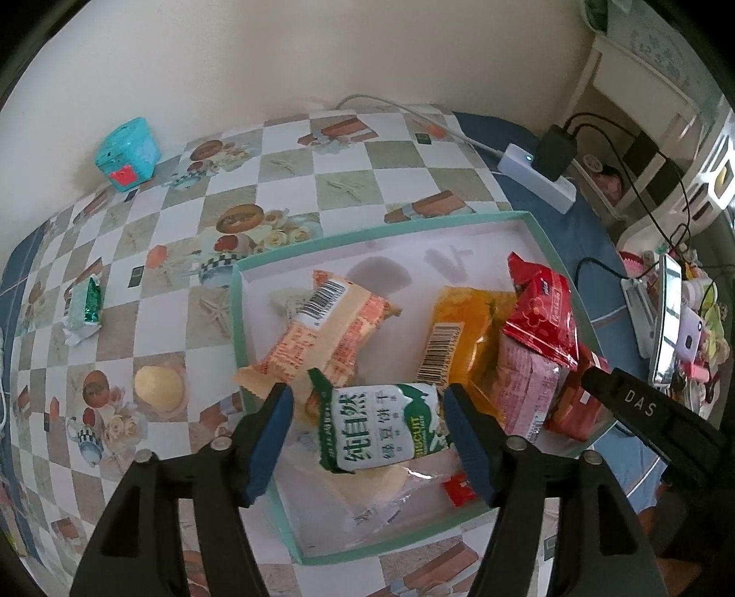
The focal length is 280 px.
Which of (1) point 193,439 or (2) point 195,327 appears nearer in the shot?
(1) point 193,439

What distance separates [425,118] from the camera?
32.2cm

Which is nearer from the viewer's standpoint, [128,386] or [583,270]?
[128,386]

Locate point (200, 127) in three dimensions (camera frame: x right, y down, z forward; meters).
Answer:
(-0.256, -0.289, 0.307)

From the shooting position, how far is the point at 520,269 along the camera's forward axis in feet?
0.638

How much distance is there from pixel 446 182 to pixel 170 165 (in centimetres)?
39.0

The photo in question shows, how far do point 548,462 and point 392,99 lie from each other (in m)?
0.482

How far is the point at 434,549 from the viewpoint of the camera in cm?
15.8

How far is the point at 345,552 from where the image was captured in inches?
5.61

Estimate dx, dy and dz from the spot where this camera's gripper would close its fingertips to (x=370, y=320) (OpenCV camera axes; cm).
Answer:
(0.3, -3.2, 4.1)

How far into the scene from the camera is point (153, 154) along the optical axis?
0.285m

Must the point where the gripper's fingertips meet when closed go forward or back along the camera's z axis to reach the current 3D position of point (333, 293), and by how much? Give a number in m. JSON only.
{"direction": "forward", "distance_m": 0.042}

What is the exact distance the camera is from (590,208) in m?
0.316

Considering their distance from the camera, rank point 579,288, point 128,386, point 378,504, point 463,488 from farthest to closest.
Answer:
point 579,288
point 128,386
point 463,488
point 378,504

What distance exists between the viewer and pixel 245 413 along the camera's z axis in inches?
6.55

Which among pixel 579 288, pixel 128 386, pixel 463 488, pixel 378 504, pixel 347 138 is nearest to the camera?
pixel 378 504

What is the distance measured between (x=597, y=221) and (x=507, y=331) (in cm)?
33.7

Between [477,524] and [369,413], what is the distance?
15.1 centimetres

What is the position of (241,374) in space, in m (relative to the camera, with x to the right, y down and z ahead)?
(-0.073, 0.035, 0.153)

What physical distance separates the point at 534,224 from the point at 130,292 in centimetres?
43.5

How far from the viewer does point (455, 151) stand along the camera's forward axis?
32.2 cm

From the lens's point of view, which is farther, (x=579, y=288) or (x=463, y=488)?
(x=579, y=288)

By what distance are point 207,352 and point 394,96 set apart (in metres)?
0.438

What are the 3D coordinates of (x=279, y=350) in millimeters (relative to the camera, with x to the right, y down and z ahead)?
(-47, 19, 149)

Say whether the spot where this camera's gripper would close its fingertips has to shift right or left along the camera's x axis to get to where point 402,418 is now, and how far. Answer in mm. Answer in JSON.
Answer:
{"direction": "right", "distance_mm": 18}

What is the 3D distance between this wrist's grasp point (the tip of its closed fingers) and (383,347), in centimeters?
8.8

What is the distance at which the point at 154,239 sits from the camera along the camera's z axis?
249mm
